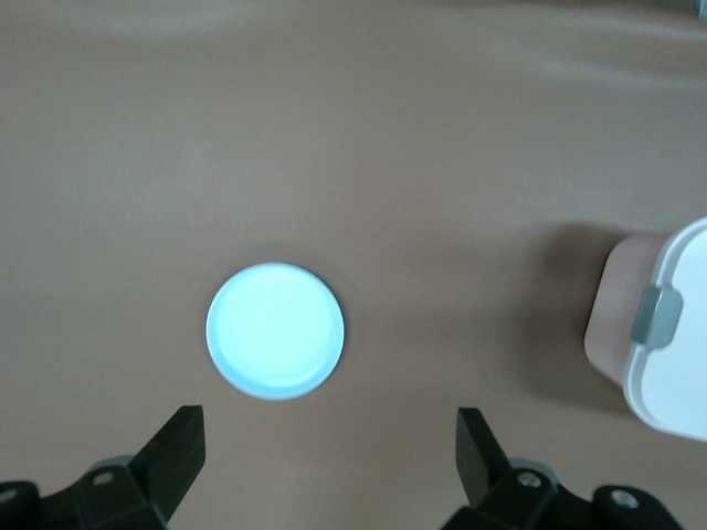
Distance between end-effector fingertips and the light blue plate at 276,319?
44.2 centimetres

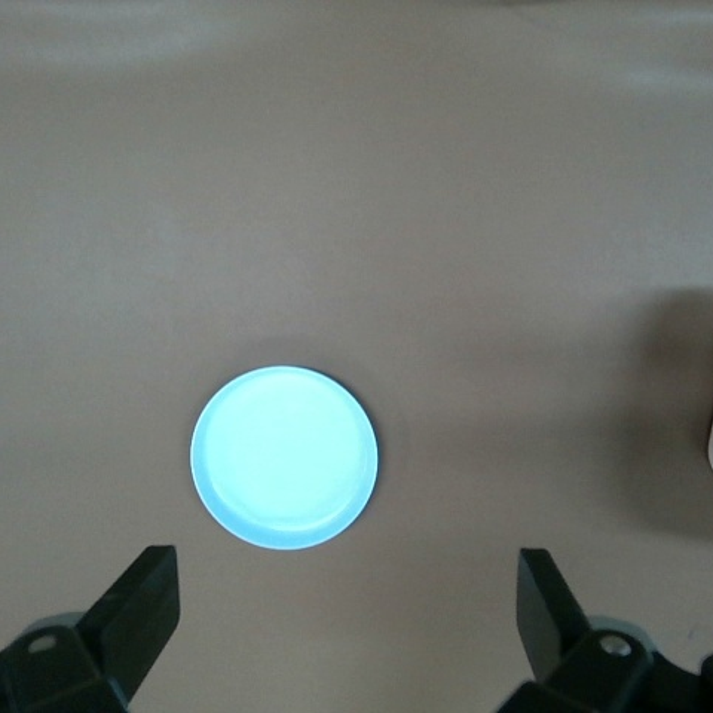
Distance between end-effector fingertips and the light blue plate at 284,449?
43.5 centimetres

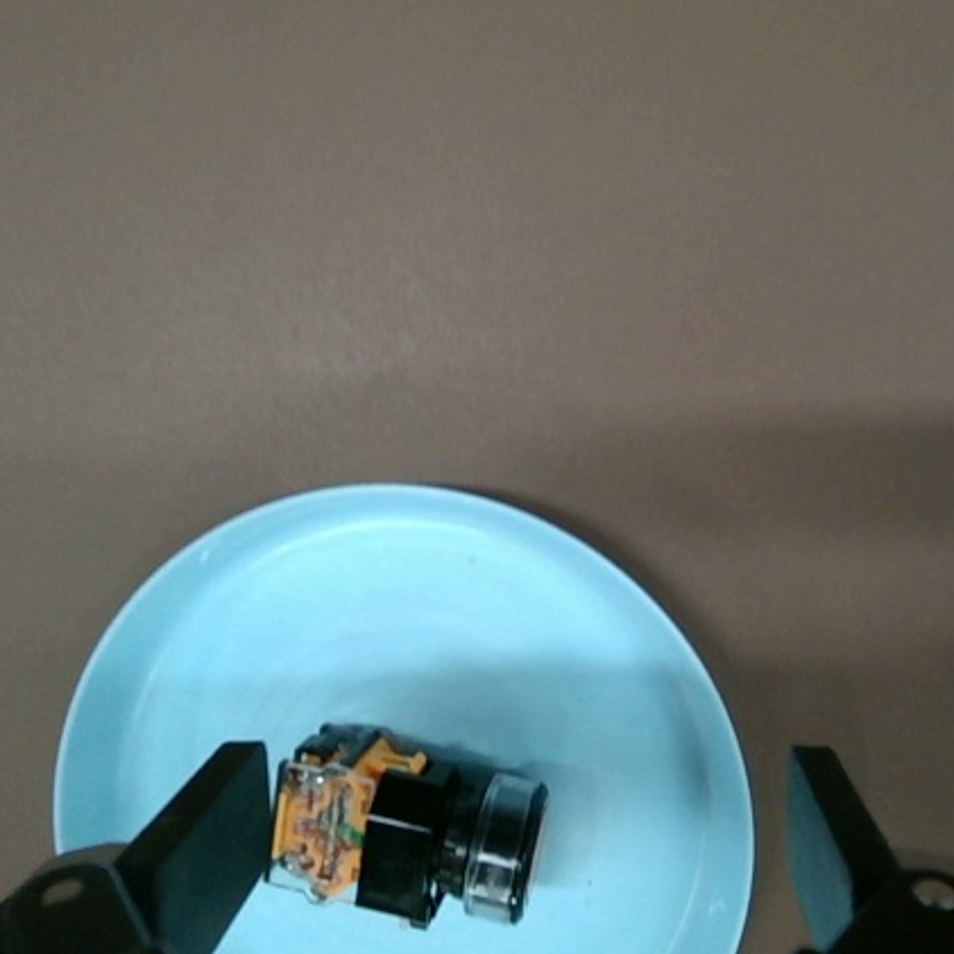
Distance between end-effector fingertips and the plate at 436,615?
8.4 centimetres

